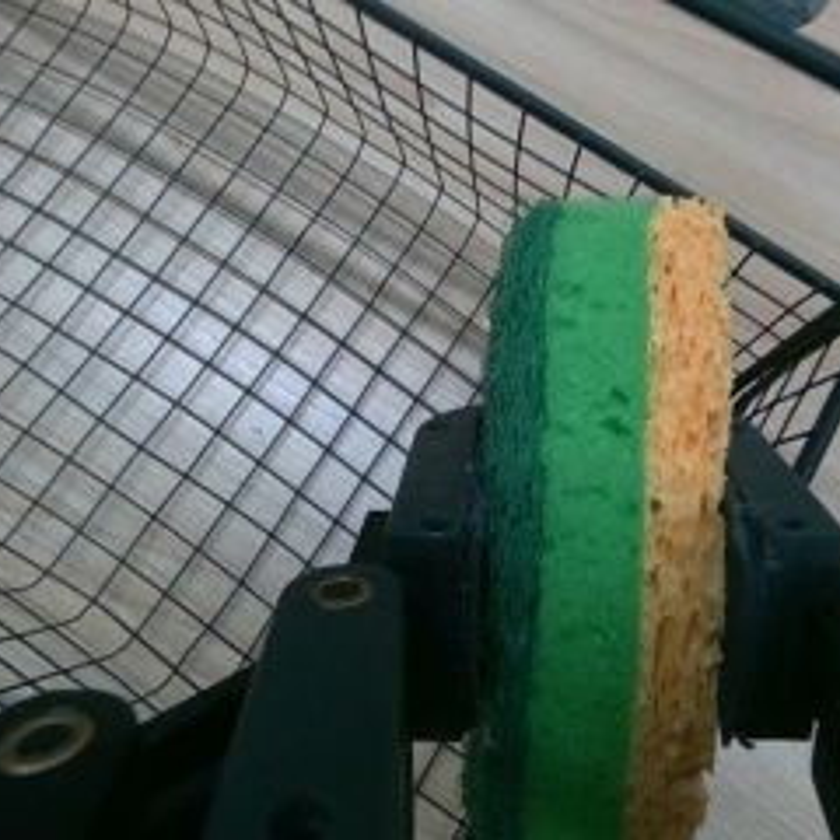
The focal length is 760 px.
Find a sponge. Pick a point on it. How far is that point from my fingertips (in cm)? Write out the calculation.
Where the fingertips would meet: pixel (576, 463), depth: about 11.2 cm
Sponge: pixel (607, 358), depth: about 8.0 cm
Forward = object depth - fingertip depth = 8.0 - 11.2 = -3.2 cm
Right of the fingertips: about 0.1 cm
Down from the fingertips: about -1.3 cm
Straight-line distance = sqrt(forward^2 + right^2 + down^2) = sqrt((-3.2)^2 + 0.1^2 + (-1.3)^2) = 3.5 cm
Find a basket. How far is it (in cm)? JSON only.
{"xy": [127, 341], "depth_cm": 20.0}
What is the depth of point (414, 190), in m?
0.218
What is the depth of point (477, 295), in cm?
21.1
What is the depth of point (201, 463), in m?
0.194
